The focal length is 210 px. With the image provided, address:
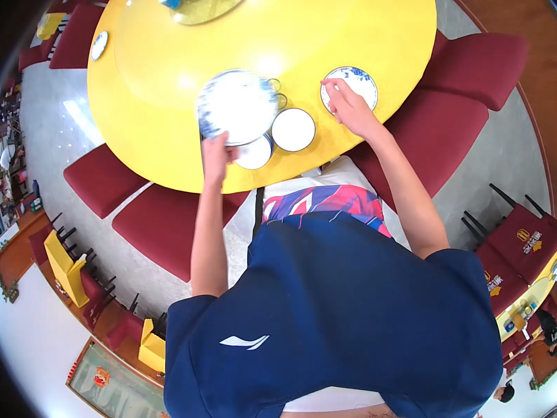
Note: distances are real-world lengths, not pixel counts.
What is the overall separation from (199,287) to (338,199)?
35.4cm

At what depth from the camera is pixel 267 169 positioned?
26.47 inches

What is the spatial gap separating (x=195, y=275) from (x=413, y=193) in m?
0.44

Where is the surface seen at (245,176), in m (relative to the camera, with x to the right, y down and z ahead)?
(-0.108, -0.107, 0.693)

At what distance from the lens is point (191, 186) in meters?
0.81

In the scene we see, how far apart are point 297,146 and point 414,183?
0.32m

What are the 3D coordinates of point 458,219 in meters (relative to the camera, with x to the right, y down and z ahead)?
(1.517, 0.082, 1.334)

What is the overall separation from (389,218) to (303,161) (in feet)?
1.02

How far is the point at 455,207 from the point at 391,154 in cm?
155.5

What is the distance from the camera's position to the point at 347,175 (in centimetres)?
61.6

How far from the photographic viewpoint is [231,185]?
0.71m

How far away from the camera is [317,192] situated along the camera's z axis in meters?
0.51

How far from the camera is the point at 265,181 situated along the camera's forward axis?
0.70 metres

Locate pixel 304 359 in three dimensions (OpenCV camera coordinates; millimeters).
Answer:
(18, 127, 148)

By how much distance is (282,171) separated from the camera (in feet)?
2.21

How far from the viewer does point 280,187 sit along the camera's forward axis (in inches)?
25.97

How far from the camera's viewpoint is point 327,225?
1.120 ft

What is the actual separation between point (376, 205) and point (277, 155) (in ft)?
1.10
